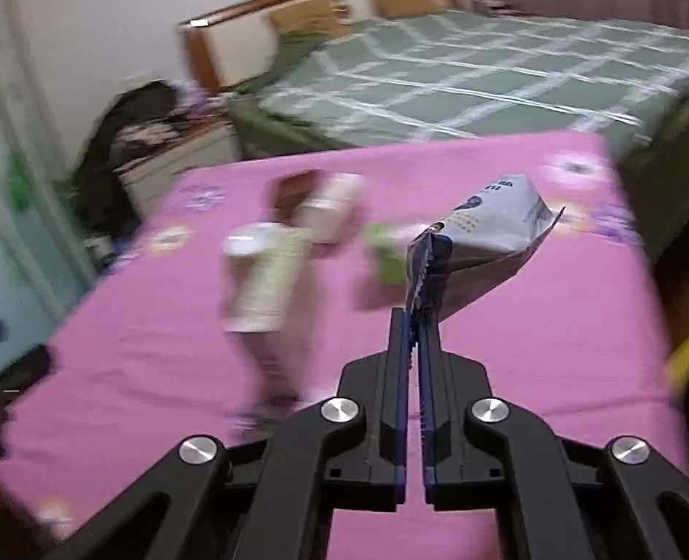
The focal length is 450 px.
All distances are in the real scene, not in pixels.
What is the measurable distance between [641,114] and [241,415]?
1.068m

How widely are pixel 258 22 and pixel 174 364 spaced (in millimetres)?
2359

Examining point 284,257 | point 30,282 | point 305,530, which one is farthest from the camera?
point 30,282

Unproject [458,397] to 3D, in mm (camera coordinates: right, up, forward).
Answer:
(23, -25, 88)

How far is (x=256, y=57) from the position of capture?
2.258 metres

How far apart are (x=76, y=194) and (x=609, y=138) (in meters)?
2.257

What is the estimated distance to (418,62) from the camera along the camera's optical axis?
5.868 ft

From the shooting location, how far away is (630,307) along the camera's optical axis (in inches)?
11.55

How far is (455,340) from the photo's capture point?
328 mm

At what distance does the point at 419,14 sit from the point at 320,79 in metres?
1.031

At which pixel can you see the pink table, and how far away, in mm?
(509,376), 288 mm

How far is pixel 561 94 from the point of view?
109.3cm

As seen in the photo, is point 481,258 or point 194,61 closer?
point 481,258

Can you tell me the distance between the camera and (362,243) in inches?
18.03

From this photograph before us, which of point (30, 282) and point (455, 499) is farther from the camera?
point (30, 282)

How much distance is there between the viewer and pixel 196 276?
0.499 m

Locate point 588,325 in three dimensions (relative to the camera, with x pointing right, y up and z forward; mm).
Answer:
(178, -39, 297)

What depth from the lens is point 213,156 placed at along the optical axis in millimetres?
2082
